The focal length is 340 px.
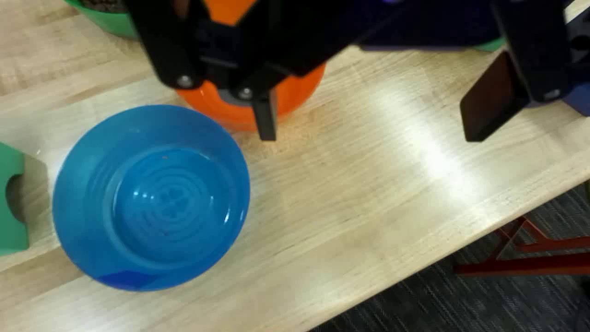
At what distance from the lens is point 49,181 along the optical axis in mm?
349

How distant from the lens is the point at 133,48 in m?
0.387
